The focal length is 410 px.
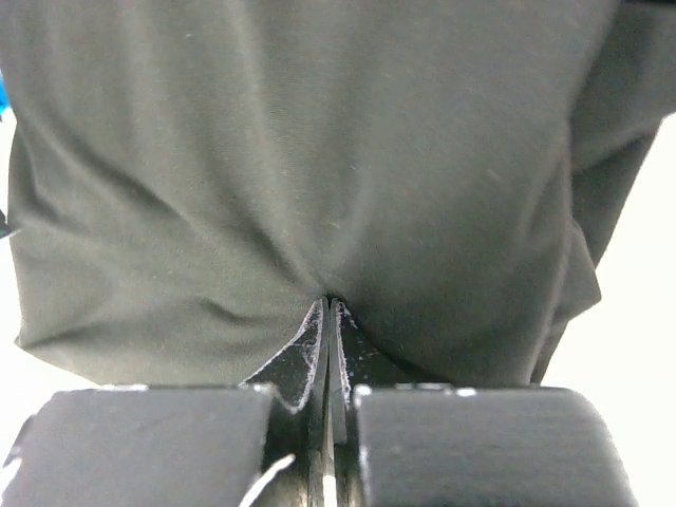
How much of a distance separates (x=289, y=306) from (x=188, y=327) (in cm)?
4.6

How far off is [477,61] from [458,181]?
3.0cm

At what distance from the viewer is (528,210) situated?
0.359 ft

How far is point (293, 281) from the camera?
0.140 m

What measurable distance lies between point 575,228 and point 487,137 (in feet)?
0.117

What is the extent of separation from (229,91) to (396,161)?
0.195ft

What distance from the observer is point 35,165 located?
17.6 cm

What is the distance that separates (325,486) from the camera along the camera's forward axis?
0.231ft

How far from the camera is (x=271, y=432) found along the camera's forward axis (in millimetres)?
36

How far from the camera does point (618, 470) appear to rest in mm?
30

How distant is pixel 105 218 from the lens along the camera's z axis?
163 mm

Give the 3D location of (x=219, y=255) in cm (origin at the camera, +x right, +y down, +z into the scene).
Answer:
(-4.2, 0.0, 14.8)

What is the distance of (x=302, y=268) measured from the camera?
136 millimetres

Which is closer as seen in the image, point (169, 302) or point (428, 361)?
point (428, 361)

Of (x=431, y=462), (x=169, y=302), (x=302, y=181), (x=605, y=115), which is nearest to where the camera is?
(x=431, y=462)

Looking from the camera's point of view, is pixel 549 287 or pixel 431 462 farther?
pixel 549 287

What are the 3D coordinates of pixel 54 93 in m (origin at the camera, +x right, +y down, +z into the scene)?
(-0.112, -0.064, 0.163)

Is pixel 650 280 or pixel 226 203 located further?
pixel 226 203

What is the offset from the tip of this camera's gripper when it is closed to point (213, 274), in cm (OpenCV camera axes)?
(-4.3, -1.4, 0.2)

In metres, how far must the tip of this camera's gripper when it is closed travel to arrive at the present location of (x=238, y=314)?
0.034

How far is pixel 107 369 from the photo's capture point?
17.9 centimetres

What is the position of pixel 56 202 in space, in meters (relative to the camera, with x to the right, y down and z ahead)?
(-0.119, -0.022, 0.174)

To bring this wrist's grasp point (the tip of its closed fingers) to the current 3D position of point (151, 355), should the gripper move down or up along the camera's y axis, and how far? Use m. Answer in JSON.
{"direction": "down", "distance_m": 0.021}

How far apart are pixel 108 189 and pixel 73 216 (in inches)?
0.99

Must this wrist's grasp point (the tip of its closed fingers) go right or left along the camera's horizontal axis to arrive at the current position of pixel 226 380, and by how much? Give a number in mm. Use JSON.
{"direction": "left", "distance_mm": 40}

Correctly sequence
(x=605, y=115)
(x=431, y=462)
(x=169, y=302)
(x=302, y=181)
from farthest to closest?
(x=169, y=302), (x=302, y=181), (x=605, y=115), (x=431, y=462)

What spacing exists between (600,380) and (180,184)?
0.491 feet
